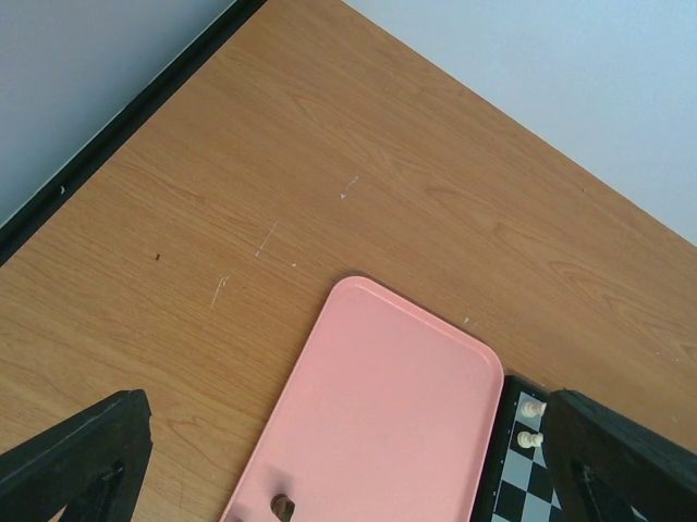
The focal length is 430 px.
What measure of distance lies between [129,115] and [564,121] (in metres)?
0.58

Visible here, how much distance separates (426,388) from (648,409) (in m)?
0.32

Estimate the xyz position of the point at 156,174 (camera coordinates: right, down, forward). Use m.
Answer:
(-0.195, -0.092, 0.438)

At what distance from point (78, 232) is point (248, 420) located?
0.24 metres

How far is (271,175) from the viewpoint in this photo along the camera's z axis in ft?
1.58

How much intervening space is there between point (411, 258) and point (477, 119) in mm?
264

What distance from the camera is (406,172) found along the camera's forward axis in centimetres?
54.6

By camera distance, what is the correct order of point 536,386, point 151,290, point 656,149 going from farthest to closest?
point 656,149
point 536,386
point 151,290

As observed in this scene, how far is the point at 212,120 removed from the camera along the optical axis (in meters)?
0.48

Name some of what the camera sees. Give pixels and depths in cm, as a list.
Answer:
- tray (392, 392): 44.0 cm

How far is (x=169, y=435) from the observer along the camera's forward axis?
1.194 ft

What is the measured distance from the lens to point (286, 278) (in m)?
0.45

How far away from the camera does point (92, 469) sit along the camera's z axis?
7.4 centimetres

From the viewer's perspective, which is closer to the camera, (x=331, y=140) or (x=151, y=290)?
(x=151, y=290)

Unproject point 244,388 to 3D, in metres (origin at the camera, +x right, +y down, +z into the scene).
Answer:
(-0.093, 0.117, 0.397)

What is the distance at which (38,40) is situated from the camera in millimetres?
352

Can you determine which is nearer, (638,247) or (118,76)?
(118,76)

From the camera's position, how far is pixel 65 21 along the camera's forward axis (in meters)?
0.36
